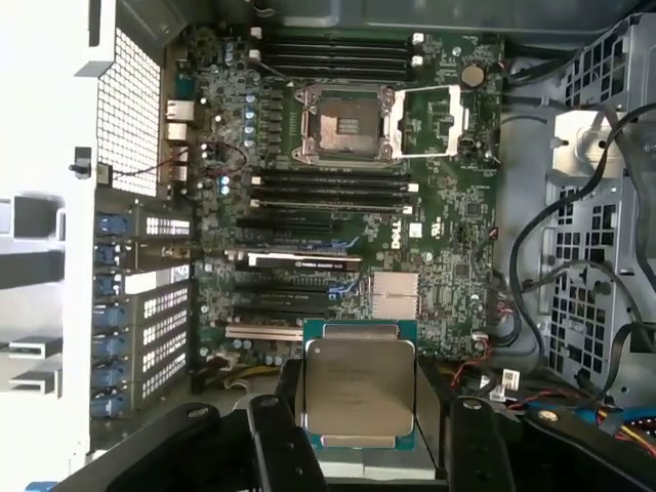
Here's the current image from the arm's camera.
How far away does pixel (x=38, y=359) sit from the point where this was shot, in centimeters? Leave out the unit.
40.5

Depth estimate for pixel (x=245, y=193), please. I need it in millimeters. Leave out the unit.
382

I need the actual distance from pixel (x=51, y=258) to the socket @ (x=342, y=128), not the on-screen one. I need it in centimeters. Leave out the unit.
31.4

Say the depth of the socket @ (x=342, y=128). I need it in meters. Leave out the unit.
0.379

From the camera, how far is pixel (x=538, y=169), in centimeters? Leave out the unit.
39.5

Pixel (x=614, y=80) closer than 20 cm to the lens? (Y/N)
N

